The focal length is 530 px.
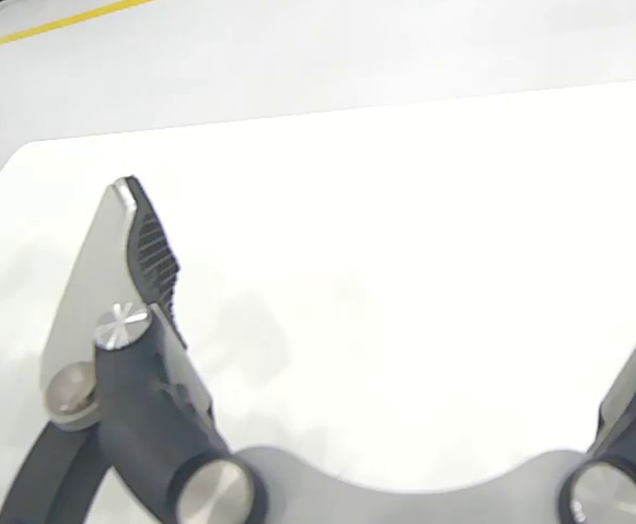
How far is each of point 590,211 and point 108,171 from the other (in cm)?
54.7

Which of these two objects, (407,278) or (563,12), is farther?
(563,12)

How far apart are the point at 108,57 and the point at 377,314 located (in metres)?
2.300

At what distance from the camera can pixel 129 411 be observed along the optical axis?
78mm

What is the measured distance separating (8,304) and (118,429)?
0.632 meters

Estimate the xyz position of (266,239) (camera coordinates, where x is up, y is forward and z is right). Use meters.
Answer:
(0.022, 0.474, -0.046)

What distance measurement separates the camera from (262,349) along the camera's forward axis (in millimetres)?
426

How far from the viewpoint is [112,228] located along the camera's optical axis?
108 millimetres

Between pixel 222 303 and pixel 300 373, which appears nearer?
pixel 300 373

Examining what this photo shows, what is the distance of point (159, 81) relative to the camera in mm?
1941

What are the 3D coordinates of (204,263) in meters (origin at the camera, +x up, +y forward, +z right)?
(0.002, 0.502, -0.101)

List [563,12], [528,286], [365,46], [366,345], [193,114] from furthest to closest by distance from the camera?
[193,114] > [365,46] > [563,12] > [366,345] > [528,286]

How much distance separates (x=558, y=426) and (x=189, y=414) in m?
0.262

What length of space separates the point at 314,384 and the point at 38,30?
126.33 inches

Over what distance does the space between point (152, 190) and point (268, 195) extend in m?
0.163

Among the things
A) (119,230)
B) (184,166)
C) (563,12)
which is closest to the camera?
(119,230)

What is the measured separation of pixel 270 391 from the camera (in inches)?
16.00

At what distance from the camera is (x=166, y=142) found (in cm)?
62.6

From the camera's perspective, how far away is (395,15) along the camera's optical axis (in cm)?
147.7

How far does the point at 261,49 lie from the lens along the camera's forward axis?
1.748 meters

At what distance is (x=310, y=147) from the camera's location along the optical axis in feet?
1.619

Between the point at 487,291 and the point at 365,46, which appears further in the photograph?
the point at 365,46

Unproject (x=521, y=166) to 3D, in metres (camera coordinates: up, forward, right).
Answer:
(0.066, 0.358, 0.142)
